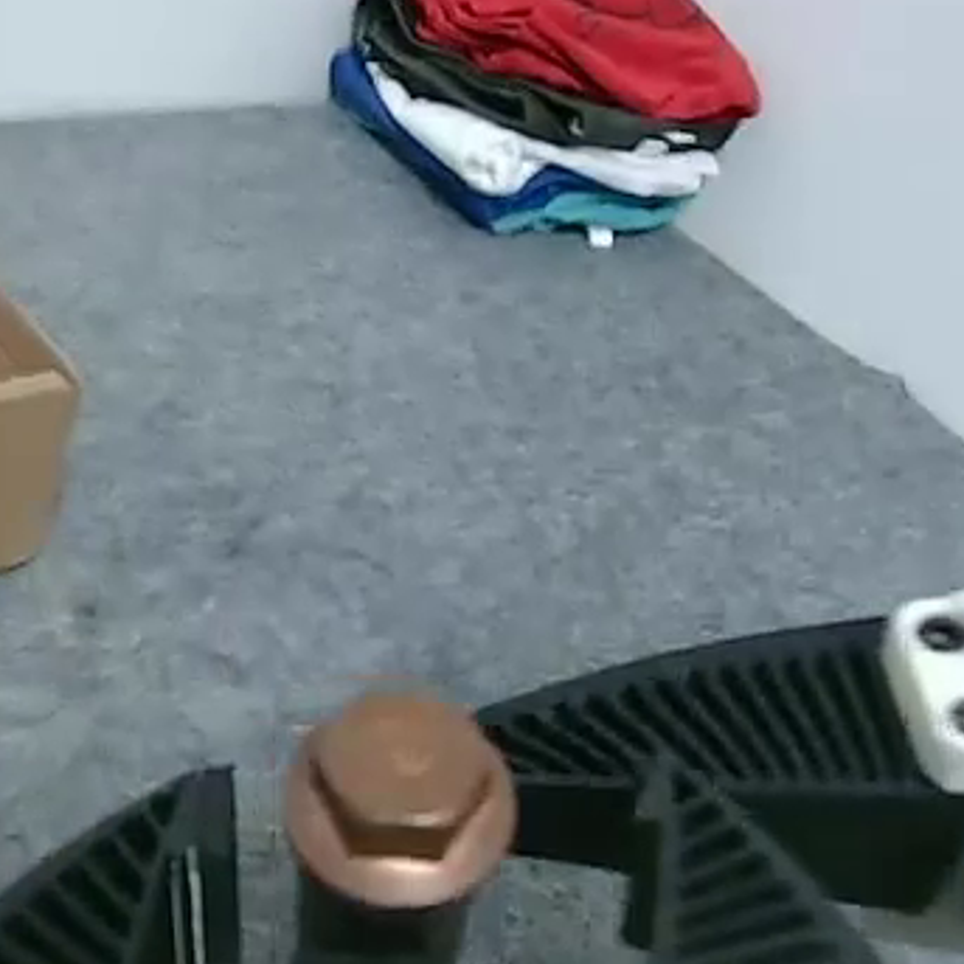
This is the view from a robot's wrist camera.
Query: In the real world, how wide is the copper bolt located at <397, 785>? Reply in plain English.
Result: Maybe 2.1cm.
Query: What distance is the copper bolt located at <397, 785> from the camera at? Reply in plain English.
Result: Somewhere near 11.2cm.
